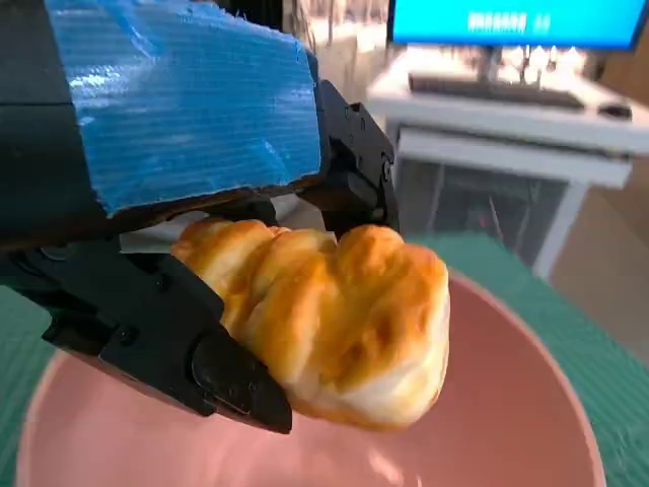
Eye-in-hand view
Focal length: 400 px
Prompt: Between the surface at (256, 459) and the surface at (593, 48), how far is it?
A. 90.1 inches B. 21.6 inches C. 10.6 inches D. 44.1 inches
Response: D

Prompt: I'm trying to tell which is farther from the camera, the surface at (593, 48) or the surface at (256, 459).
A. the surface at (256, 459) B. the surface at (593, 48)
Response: B

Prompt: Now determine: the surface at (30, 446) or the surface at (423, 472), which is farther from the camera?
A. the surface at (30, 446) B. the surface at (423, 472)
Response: B

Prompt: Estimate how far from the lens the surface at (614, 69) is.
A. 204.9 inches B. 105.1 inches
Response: B

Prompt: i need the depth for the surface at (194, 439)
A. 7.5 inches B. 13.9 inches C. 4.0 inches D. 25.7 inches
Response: A

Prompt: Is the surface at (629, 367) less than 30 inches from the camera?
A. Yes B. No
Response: A

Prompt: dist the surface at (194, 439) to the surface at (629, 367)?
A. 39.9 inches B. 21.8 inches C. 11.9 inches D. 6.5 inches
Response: C

